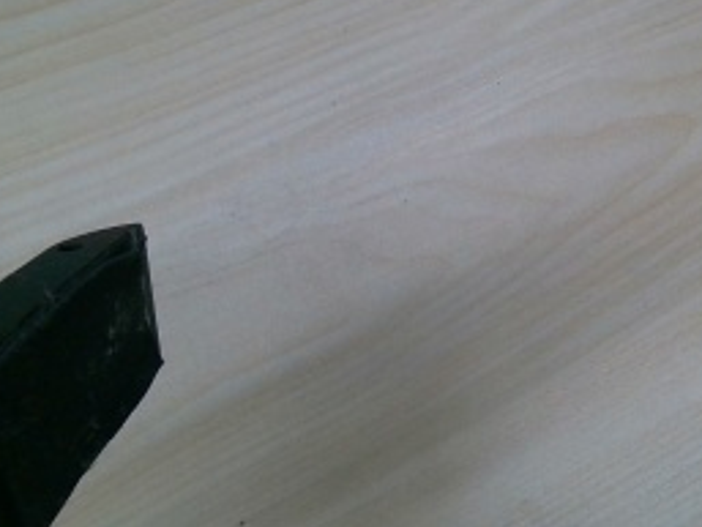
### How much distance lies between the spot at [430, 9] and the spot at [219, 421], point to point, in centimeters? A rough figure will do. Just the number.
14

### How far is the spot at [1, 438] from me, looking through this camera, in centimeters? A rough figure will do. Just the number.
7

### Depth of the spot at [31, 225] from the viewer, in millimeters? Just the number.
181

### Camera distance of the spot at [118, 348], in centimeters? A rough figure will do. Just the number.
9

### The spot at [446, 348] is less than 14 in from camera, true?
Yes

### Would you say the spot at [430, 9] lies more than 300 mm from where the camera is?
No

